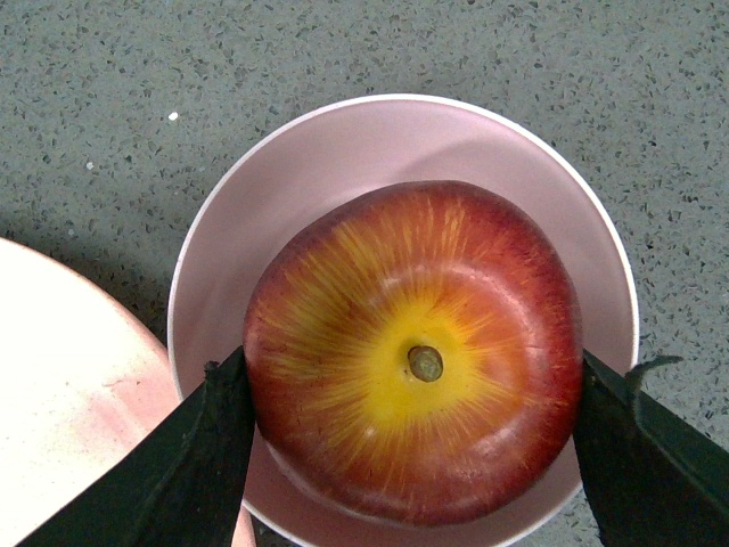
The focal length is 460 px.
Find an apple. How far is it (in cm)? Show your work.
Pixel: (414, 335)
Edges: (386, 187), (445, 524)
Apparent size = sqrt((445 - 386)^2 + (524 - 187)^2) = 342 px
True size: about 6.5 cm
Depth = focal length * true size / apparent size = 460 * 6.5 / 342 = 8.7 cm
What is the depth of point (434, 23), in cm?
17.2
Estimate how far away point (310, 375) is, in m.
0.084
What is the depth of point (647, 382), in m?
0.156
